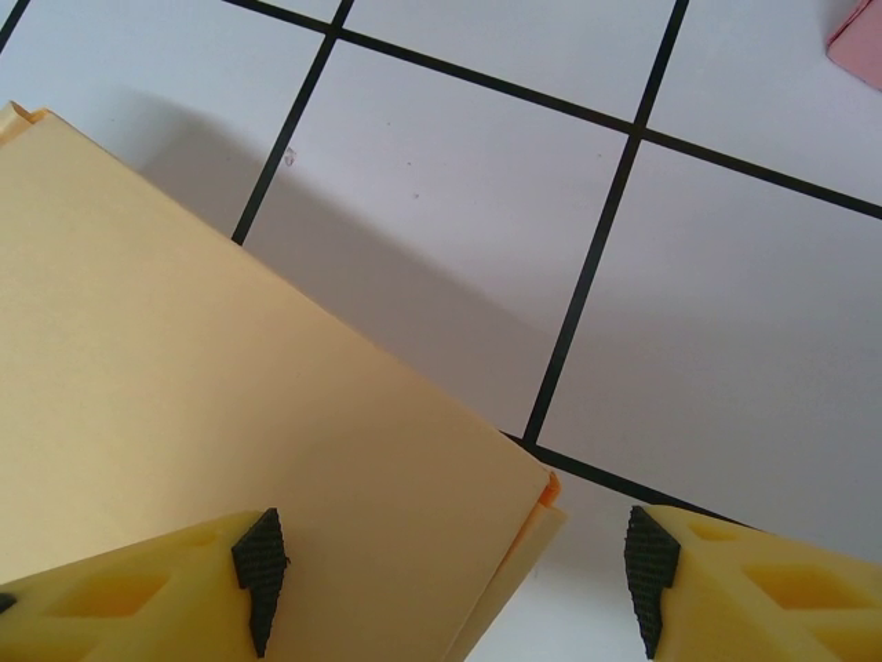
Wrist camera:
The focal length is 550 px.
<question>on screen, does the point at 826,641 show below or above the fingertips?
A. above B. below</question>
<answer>B</answer>
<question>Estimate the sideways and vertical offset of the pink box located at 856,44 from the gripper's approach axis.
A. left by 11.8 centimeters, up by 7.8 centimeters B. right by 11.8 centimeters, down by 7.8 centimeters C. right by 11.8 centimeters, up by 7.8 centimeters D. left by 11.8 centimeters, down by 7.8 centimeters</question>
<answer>C</answer>
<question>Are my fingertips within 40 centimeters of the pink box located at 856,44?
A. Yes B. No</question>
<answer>A</answer>
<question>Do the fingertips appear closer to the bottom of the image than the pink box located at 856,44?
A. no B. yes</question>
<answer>B</answer>
